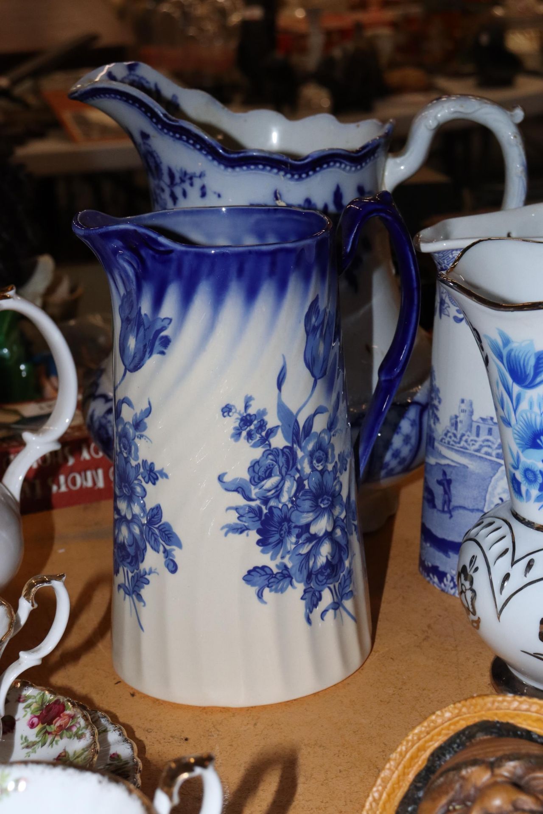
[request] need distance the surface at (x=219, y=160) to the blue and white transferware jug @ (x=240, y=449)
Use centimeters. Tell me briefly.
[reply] About 17.1 cm.
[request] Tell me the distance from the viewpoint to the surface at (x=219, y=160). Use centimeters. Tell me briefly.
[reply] About 70.3 cm from the camera.
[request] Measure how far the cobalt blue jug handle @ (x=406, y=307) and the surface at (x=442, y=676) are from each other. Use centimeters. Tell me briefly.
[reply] About 17.9 cm.
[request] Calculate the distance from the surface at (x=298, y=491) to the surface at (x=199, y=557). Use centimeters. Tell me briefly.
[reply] About 5.3 cm.
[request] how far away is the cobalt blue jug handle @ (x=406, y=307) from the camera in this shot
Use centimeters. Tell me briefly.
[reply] Roughly 65.9 cm.
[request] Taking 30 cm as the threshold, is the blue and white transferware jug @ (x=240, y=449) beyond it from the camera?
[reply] yes
